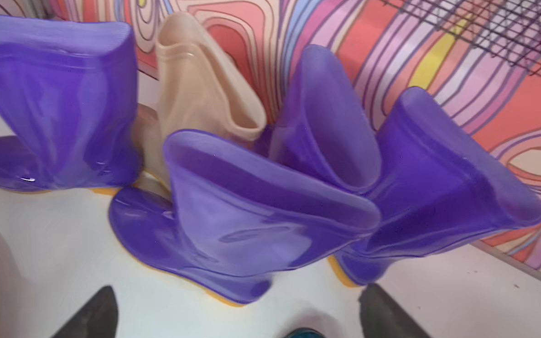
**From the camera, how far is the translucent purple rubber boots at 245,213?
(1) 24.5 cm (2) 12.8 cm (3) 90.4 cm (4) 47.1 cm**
1

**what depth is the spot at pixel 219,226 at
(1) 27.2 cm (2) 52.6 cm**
1

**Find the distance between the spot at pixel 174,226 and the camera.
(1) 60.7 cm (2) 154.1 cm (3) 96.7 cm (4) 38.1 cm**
4

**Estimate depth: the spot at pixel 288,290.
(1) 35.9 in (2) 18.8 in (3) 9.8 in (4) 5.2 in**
2

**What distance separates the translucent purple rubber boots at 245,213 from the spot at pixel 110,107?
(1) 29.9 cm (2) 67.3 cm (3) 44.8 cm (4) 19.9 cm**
4

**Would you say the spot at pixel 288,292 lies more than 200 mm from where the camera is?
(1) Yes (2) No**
1

